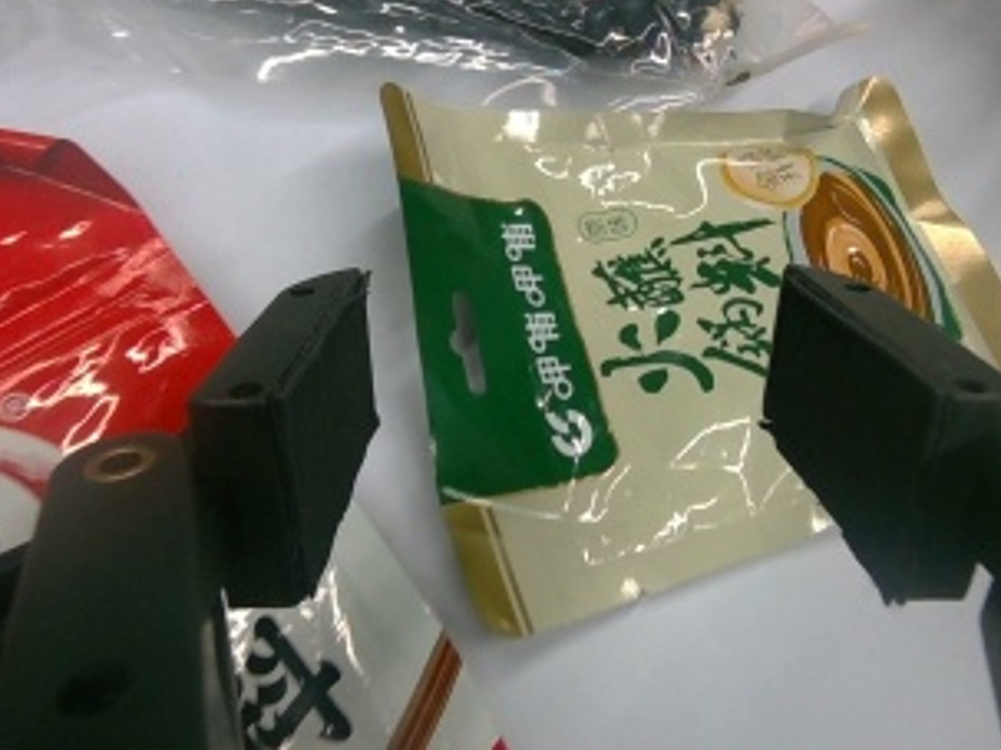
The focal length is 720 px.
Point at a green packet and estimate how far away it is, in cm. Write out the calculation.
Pixel: (609, 229)
Endpoints: (642, 114), (786, 546)
Span in the image = √((786 - 642)² + (546 - 114)²) = 455 px
Physical span ≈ 12.9 cm
Depth = focal length · physical span / span in the image = 720 · 12.9 / 455 = 20.4 cm
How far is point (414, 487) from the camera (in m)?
0.162
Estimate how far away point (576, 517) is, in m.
0.167
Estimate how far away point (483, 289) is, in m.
0.173
